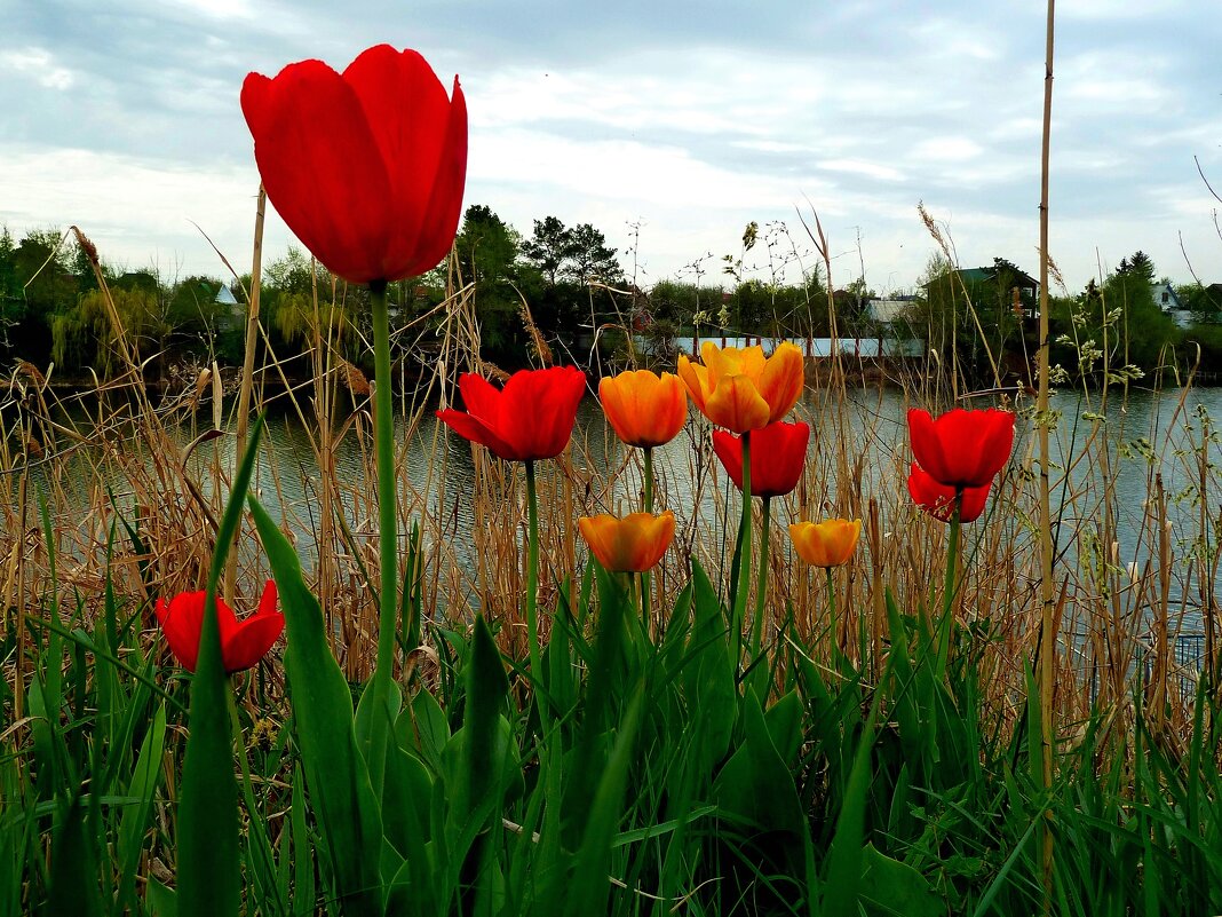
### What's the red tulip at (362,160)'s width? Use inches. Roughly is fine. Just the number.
3

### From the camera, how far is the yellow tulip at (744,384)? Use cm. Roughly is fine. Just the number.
61

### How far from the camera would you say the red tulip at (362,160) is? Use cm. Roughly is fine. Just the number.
41

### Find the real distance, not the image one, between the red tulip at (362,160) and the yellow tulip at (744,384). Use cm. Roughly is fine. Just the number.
25

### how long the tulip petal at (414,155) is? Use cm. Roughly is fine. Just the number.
7

